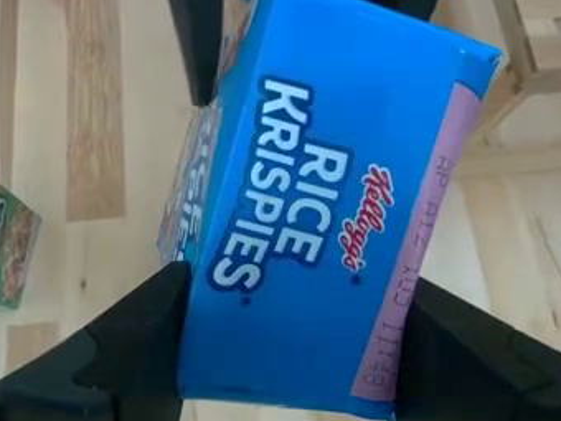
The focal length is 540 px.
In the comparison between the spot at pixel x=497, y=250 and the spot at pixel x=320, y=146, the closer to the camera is the spot at pixel x=320, y=146.
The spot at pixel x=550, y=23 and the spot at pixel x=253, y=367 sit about 27.0 cm from each other.
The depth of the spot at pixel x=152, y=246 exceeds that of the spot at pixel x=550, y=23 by 11.8 cm.
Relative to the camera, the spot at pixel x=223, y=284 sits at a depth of 8.6 cm.
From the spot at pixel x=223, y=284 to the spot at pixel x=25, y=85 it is 42.0 cm.
